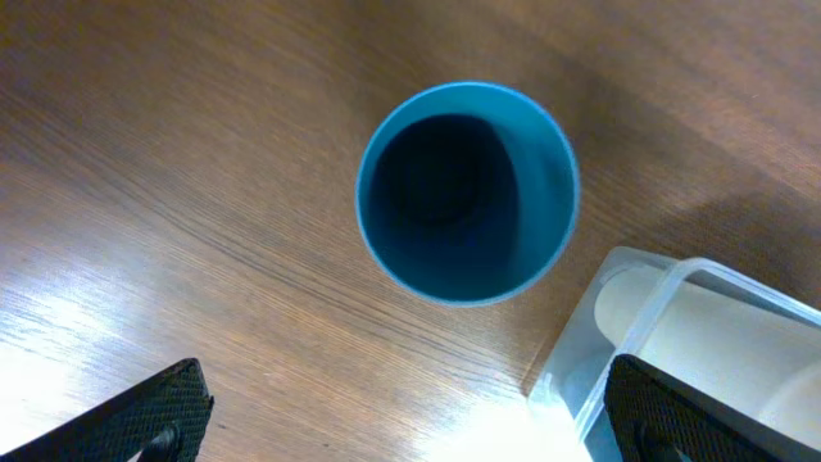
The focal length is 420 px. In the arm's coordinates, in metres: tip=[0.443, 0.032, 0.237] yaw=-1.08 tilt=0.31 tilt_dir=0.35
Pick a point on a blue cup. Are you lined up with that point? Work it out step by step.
Blue cup: pixel (468, 186)
Spot straight below the gripper: (401, 285)
Offset right in the picture ≈ 0.056 m
Offset up in the picture ≈ 0.036 m
Picture right, in the arm's axes = (cos(yaw), sin(yaw)) = (cos(-1.08), sin(-1.08)) = (0.471, -0.882)
Picture up, in the arm's axes = (-sin(yaw), cos(yaw)) = (0.882, 0.471)
Move = offset right * picture right + offset up * picture up = 0.056 * (0.471, -0.882) + 0.036 * (0.882, 0.471) = (0.058, -0.032) m
Target = tip + move = (0.443, 0.032) + (0.058, -0.032) = (0.501, 0.000) m
Length of the move = sqrt(0.058^2 + (-0.032)^2) = 0.066 m
Lined up (within 0.02 m)? 0.066 >= 0.02, so no
